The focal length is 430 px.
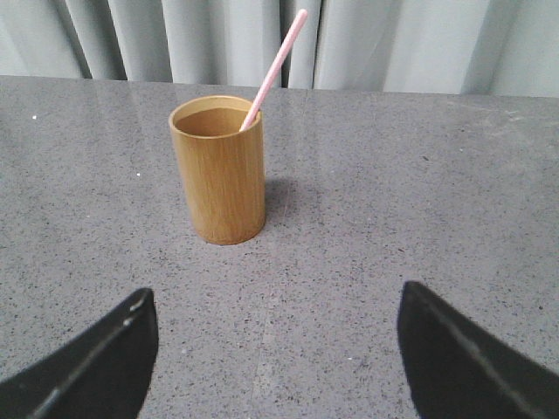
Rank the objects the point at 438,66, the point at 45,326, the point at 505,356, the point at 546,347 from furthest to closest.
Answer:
the point at 438,66 → the point at 45,326 → the point at 546,347 → the point at 505,356

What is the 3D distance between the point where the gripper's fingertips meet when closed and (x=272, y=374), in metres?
0.239

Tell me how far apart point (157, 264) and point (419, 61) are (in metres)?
0.515

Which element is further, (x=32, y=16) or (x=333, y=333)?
(x=32, y=16)

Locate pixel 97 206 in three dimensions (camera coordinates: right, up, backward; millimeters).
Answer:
(-203, -8, -491)

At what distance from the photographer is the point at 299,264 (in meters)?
0.417

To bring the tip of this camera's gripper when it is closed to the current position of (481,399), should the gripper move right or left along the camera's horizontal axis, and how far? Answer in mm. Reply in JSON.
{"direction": "right", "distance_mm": 32}

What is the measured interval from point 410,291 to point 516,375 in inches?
1.46

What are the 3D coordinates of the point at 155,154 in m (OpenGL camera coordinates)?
(-0.162, 0.060, -0.573)

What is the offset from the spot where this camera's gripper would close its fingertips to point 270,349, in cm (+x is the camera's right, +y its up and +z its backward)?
(-0.8, -8.9, -23.2)

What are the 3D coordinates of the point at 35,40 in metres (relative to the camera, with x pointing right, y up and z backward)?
(-0.403, 0.266, -0.726)

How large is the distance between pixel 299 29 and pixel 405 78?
406 millimetres

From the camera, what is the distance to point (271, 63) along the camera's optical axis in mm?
707

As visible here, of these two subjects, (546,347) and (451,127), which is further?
(451,127)

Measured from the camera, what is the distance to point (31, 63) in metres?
0.753

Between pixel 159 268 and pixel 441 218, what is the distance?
29.8cm

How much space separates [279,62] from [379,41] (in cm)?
37.5

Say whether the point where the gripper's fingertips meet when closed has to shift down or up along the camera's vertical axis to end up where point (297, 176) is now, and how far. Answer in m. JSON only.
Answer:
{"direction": "up", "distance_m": 0.060}

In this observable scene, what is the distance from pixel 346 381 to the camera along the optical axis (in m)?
0.328

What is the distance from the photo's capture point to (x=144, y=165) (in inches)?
21.74

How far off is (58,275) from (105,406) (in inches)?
14.84

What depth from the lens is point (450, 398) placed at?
0.086 meters

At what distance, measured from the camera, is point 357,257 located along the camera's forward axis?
0.424m

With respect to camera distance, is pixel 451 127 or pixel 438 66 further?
pixel 438 66

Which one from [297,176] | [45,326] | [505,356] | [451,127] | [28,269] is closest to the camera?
[505,356]

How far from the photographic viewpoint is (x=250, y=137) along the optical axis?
0.371 m

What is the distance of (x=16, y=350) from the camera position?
0.353 metres
